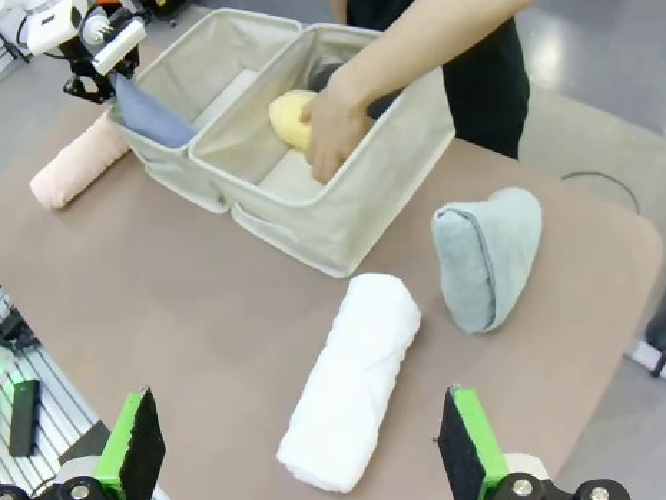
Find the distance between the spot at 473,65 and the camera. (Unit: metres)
0.777m

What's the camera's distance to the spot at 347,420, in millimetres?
469mm

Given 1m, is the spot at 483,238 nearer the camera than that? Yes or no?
Yes

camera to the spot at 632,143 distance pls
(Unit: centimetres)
165.4cm

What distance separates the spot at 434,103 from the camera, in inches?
24.5in

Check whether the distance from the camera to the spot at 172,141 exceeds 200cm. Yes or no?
No

